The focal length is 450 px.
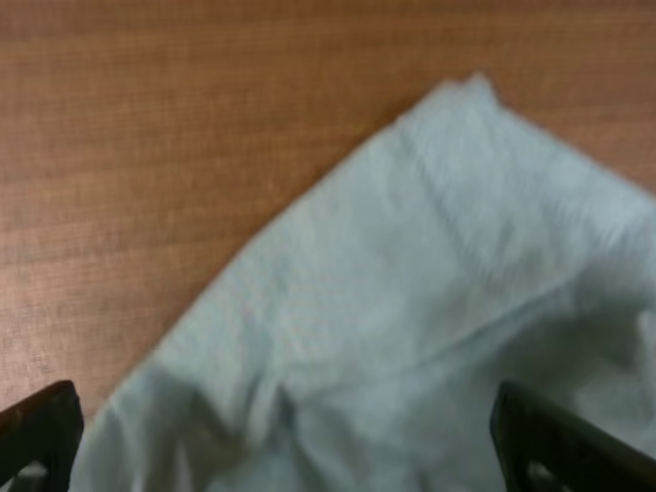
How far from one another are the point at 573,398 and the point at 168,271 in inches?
5.00

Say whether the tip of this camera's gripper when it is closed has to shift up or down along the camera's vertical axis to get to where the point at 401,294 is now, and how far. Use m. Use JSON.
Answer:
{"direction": "up", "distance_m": 0.019}

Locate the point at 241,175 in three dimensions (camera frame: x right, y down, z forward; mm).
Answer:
(-28, -22, 138)

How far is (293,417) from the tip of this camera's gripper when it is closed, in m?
0.035

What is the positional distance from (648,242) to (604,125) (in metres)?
0.042

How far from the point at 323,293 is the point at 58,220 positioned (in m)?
0.083

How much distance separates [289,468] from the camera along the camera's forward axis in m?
0.123

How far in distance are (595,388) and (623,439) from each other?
0.017 meters

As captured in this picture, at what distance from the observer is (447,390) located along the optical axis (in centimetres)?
13.4

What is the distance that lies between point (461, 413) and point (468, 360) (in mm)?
16

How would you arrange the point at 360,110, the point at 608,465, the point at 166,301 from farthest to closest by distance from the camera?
1. the point at 360,110
2. the point at 166,301
3. the point at 608,465

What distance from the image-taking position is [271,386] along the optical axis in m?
0.127

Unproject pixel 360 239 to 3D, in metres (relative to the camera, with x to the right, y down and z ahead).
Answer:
(0.009, -0.002, 0.139)

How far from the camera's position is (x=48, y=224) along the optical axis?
0.412ft

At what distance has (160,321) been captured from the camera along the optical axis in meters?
0.125

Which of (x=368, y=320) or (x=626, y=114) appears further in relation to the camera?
(x=626, y=114)

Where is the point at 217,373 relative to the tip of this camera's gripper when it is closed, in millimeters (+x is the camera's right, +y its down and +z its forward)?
(-23, 3, 30)

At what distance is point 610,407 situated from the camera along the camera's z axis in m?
0.139

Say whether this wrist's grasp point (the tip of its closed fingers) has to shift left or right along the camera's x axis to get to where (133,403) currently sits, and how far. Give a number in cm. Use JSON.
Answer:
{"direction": "left", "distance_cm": 4.6}

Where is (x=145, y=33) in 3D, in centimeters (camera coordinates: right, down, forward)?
(-6.1, -7.1, 14.2)

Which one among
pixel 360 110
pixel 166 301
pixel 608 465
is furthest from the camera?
pixel 360 110

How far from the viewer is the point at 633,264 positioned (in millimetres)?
152

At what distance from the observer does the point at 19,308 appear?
120mm

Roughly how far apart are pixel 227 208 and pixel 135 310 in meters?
0.041

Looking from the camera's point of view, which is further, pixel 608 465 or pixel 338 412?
pixel 338 412

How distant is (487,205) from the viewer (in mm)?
148

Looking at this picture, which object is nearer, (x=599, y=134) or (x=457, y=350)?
(x=457, y=350)
